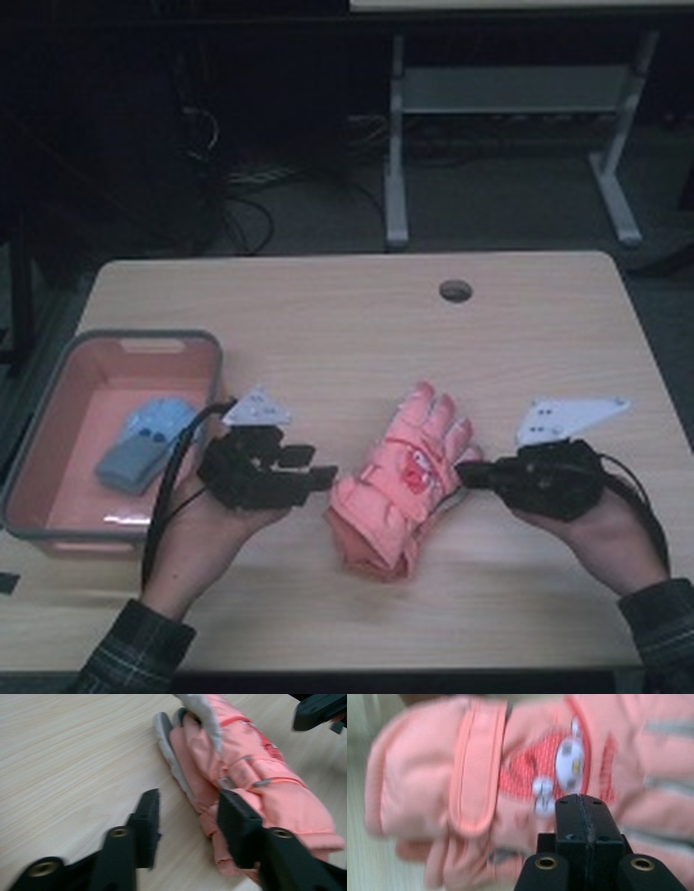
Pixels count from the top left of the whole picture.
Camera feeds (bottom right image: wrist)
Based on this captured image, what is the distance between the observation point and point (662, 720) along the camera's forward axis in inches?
5.55

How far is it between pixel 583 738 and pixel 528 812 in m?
0.048

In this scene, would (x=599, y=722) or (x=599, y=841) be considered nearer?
(x=599, y=841)

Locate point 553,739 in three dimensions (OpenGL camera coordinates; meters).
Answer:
(0.018, 0.028, -0.149)

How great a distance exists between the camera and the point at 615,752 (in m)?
0.142

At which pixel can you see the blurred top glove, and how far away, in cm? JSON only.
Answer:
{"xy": [567, 771], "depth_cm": 14.4}

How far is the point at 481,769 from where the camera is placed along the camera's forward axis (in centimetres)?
15.1

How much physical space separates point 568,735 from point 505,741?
34 mm

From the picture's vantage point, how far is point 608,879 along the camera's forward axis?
0.071 m

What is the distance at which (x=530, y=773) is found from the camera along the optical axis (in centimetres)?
14.9

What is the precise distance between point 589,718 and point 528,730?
1.31 inches

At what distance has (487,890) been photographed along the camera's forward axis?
195 mm

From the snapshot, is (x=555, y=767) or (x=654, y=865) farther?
(x=555, y=767)

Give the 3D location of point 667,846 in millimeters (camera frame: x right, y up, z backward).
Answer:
(70, -26, -127)

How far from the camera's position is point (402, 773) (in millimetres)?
156

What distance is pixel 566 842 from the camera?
0.071 meters

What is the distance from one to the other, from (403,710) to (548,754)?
10.70 inches

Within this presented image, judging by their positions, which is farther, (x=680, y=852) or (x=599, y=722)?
(x=599, y=722)
